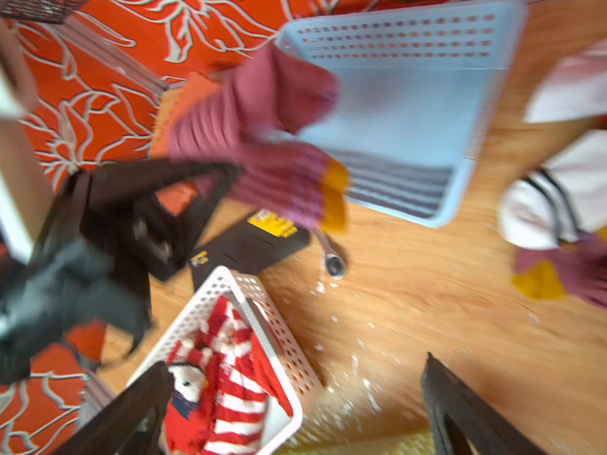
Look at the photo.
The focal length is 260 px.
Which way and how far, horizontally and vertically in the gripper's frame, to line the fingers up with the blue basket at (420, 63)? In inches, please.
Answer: 6.3 in right; 4.5 in up
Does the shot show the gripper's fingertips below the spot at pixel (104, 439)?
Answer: no
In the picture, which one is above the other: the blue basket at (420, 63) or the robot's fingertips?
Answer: the blue basket at (420, 63)
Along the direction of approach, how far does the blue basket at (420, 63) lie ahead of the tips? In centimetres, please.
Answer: 33.6 cm
